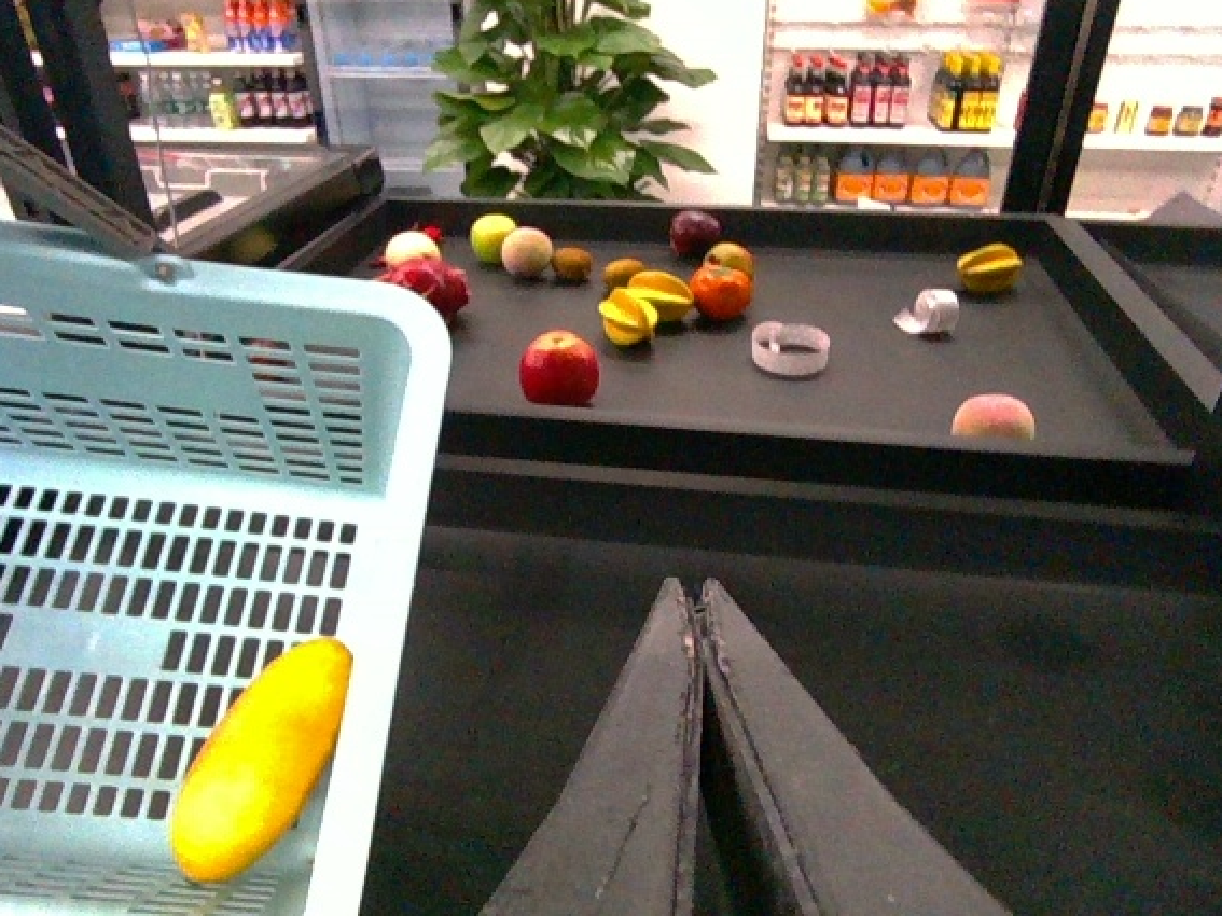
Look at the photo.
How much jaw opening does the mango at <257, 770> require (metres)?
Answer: 0.055 metres.
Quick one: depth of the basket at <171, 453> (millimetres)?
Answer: 494 millimetres.
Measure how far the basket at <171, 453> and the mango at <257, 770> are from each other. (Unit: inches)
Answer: 7.7 inches.
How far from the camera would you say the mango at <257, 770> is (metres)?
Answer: 0.392 metres.
